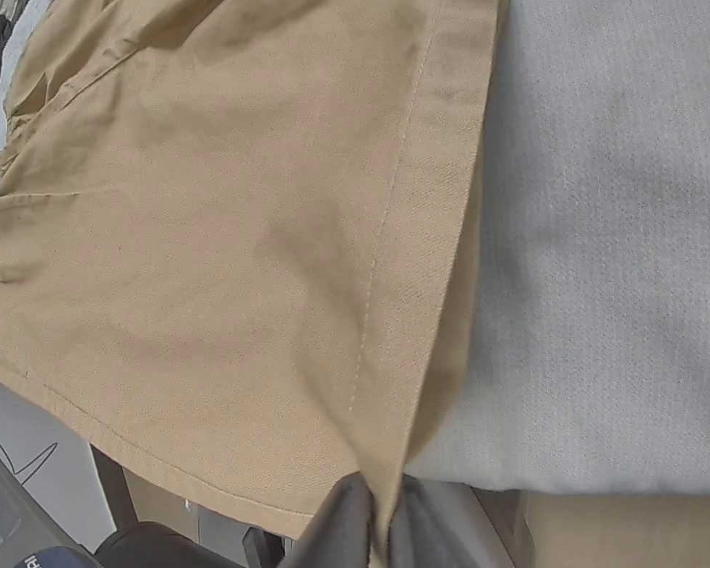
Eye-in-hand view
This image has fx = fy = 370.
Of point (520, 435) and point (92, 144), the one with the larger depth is point (92, 144).
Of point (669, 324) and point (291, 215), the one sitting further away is point (291, 215).
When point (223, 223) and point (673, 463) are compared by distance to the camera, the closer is point (673, 463).
